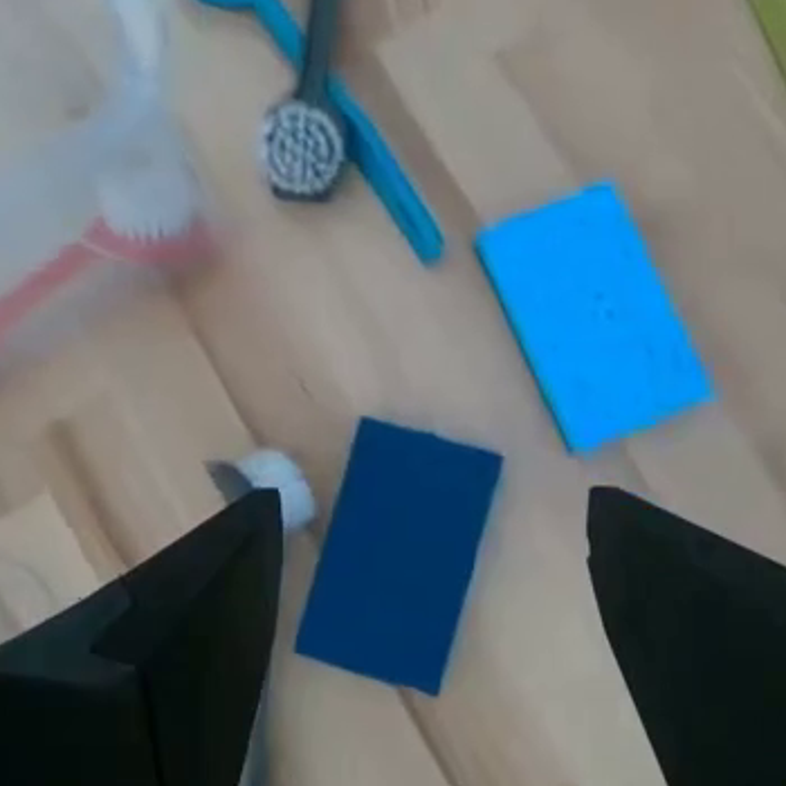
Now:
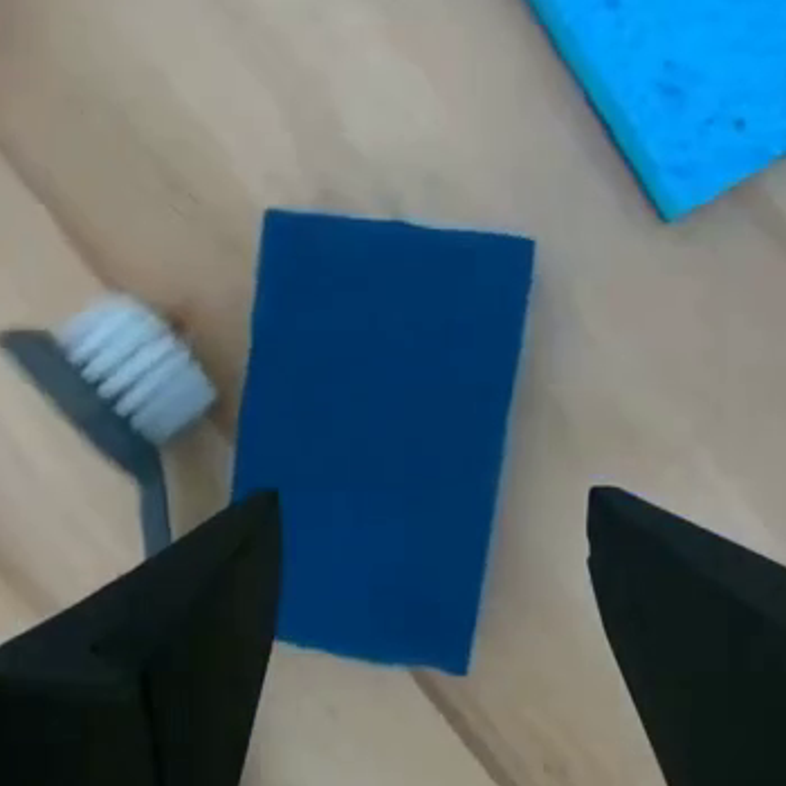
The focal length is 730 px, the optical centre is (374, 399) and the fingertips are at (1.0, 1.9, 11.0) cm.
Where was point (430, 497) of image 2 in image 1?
[429, 588]
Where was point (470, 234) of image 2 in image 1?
[471, 448]
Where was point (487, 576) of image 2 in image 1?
[453, 639]
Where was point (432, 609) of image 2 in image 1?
[420, 652]
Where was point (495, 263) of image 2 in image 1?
[481, 465]
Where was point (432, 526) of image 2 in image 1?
[428, 604]
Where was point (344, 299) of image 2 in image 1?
[398, 473]
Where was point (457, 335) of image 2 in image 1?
[456, 501]
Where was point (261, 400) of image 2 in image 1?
[341, 522]
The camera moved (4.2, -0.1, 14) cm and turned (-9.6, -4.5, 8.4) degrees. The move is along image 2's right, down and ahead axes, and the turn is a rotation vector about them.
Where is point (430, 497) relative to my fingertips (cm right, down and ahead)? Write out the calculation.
Same point in image 1: (429, 588)
Lens distortion: small
Without the rotation = (429, 588) rotated by (9.6, 4.5, -8.4) degrees = (503, 449)
Shift in x = 503 - 430 = 73 px
Pixels from centre = 503 - 374 = 129 px
Depth = (focal length · move right - pixels from centre · move ahead) / shift = (730 · 4.2 - 129 · 14) / 73 = (3066 - 1806) / 73 = 1260 / 73 = 17.3 cm
Right of the camera = (x - centre x) · depth / focal length = (430 - 374) · 17.3 / 730 = 1.3 cm
Down from the camera = (y - centre y) · depth / focal length = (497 - 399) · 17.3 / 730 = 2.3 cm
From the fingertips = (right, down, depth) - fingertips = (1.3, 2.3, 17.3) - (1.0, 1.9, 11.0) = (0.3, 0.4, 6.3) cm
If I closed now, would that point be between the fingertips? no
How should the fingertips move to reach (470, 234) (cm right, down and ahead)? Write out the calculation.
Same point in image 1: (471, 448)
Lens distortion: small
Without the rotation = (471, 448) rotated by (9.6, 4.5, -8.4) degrees = (528, 306)
Shift in y = 306 - 234 = 72 px
Pixels from centre = 306 - 399 = -93 px
Depth = (focal length · move down - pixels from centre · move ahead) / shift = (730 · (-0.1) - (-93) · 14) / 72 = (-73 - (-1302)) / 72 = 1229 / 72 = 17.1 cm
Right of the camera = (x - centre x) · depth / focal length = (470 - 374) · 17.1 / 730 = 2.2 cm
Down from the camera = (y - centre y) · depth / focal length = (234 - 399) · 17.1 / 730 = -3.9 cm
From the fingertips = (right, down, depth) - fingertips = (2.2, -3.9, 17.1) - (1.0, 1.9, 11.0) = (1.2, -5.8, 6.1) cm
If I closed now, would that point be between the fingertips? no
